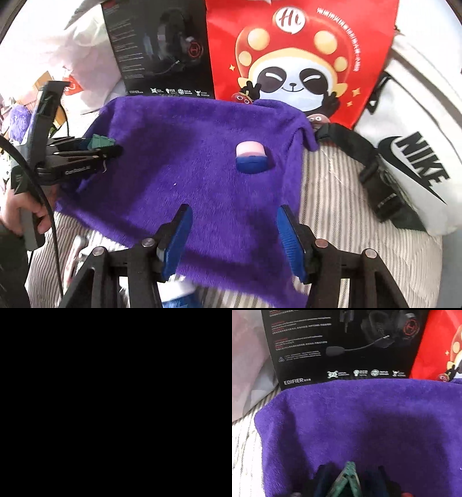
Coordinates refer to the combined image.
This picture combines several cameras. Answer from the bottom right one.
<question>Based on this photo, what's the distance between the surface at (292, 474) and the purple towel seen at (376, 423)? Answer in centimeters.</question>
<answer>Close to 10.3 centimetres.</answer>
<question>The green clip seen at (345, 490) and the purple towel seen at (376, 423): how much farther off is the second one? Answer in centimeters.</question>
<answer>Around 6.6 centimetres deeper.</answer>
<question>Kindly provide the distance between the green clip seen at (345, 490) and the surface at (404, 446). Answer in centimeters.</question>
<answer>The distance is about 8.1 centimetres.</answer>
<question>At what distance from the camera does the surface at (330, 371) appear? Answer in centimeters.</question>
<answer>The depth is 19.3 centimetres.</answer>
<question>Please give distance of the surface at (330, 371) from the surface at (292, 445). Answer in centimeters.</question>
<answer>~11.5 centimetres</answer>
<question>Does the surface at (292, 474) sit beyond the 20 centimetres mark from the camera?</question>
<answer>No.</answer>
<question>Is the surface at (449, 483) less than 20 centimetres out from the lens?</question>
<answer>Yes.</answer>
